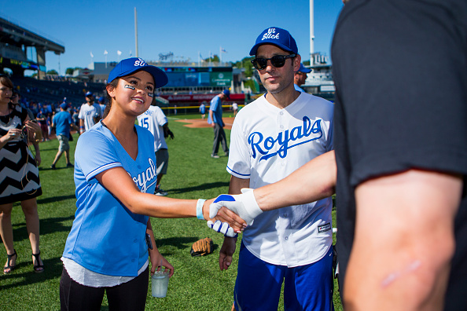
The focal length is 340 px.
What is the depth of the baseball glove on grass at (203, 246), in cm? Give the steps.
Edges: (190, 249), (213, 249)
Actual span: about 34.2 cm
Span in pixels = 213 - 190 = 23 px
Depth = focal length * actual span / span in pixels = 340 * 34.2 / 23 = 505.6 cm
